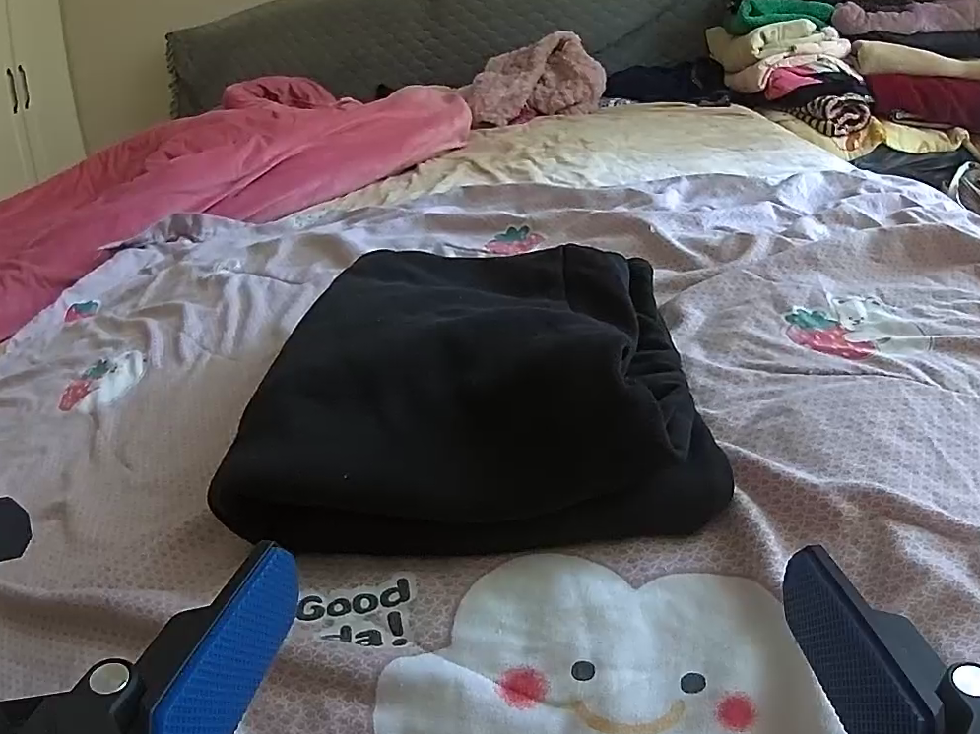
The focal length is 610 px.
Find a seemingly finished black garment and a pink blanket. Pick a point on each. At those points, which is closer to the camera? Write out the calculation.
Seemingly finished black garment: at (449, 405), depth ~ 23.6 cm
Pink blanket: at (286, 148), depth ~ 96.5 cm
Comparison: 23.6 < 96.5
Closer: seemingly finished black garment
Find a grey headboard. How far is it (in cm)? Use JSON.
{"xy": [641, 1], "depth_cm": 176.6}
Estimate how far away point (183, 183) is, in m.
0.84
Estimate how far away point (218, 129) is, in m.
1.00
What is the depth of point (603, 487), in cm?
21.0
